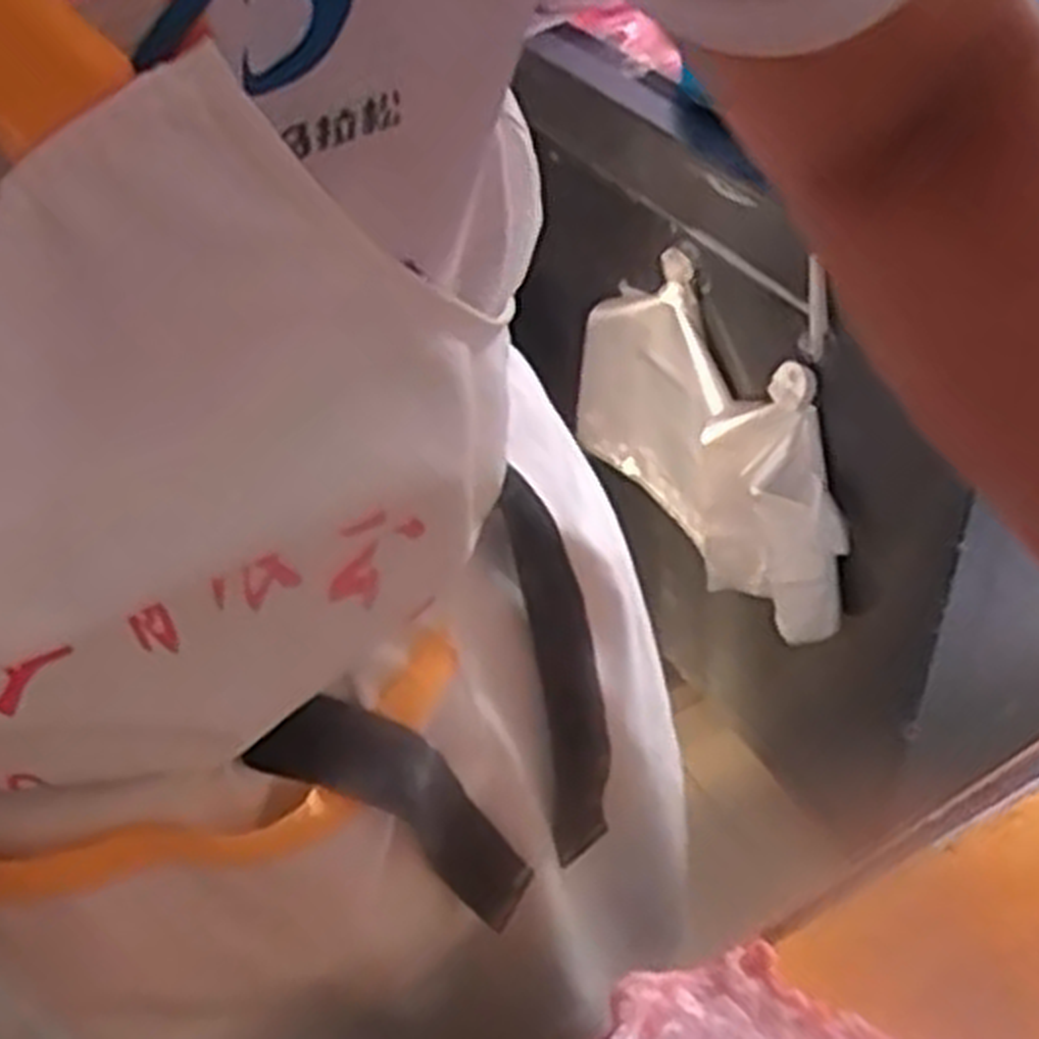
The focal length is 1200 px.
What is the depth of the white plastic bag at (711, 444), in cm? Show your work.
Edge pixels: (586, 321), (842, 615)
Physical size ≈ 37.2 cm
Size in the image = √((842 − 586)² + (615 − 321)²) = 390 px
Depth = focal length × physical size ÷ size in the image = 1200 × 37.2 ÷ 390 = 114.5 cm
